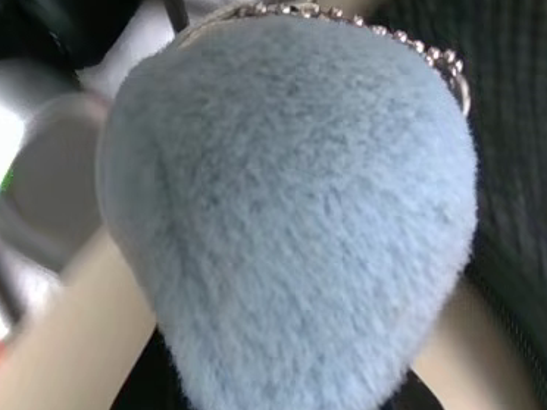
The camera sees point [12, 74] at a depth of 283mm.
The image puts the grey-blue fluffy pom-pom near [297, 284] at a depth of 59mm.
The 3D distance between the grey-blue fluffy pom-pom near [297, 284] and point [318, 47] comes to 27mm.
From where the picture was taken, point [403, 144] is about 64mm away.
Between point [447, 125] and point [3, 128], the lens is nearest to point [447, 125].
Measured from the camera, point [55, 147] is 278mm away.
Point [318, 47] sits 67mm from the camera.
